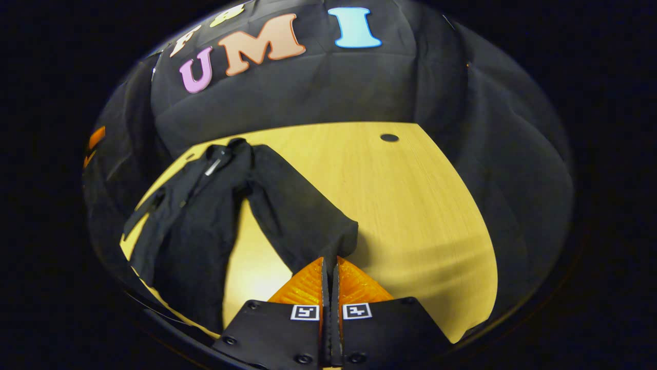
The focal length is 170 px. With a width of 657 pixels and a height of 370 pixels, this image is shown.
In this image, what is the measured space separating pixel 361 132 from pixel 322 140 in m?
0.13

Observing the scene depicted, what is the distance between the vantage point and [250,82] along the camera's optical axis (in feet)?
1.58

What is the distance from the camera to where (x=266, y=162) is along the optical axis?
393 mm

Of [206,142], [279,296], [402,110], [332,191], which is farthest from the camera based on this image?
[206,142]

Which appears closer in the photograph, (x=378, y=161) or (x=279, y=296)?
(x=279, y=296)

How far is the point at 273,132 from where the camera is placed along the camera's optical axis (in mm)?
580

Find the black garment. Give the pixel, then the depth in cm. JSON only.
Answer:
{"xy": [190, 226], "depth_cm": 27.4}

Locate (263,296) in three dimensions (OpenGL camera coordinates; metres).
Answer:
(-0.082, -0.145, -0.182)

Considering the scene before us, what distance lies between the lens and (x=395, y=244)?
229mm

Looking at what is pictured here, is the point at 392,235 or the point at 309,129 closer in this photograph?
the point at 392,235

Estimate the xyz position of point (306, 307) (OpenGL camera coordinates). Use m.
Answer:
(-0.009, -0.059, -0.068)

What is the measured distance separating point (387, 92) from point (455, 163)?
52.1 centimetres

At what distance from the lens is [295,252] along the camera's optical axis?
225 mm

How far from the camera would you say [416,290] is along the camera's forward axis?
0.565 ft

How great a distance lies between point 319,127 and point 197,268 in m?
0.59

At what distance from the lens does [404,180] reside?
31.9 cm

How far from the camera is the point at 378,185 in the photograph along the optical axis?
31.7cm

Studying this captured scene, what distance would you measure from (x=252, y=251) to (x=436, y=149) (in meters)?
0.53

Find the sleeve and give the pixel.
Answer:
(303, 221)

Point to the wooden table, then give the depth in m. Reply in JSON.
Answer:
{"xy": [410, 205], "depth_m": 0.275}
